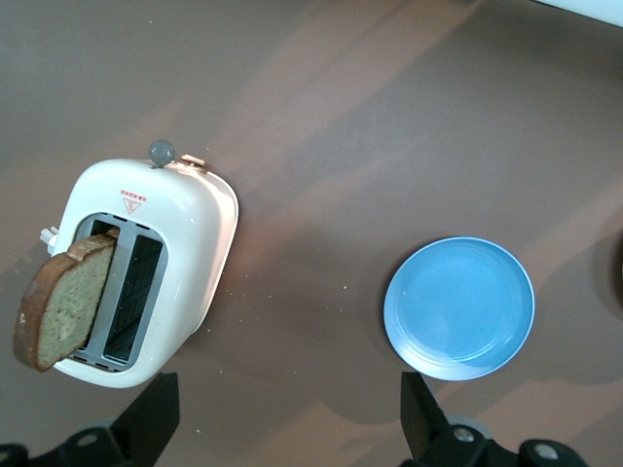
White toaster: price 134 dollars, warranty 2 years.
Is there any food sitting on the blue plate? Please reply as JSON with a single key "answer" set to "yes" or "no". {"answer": "no"}
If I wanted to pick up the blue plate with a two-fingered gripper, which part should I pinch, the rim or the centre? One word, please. Rim
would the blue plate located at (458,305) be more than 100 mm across yes
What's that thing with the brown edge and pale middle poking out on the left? a slice of bread
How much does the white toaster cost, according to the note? 134 dollars
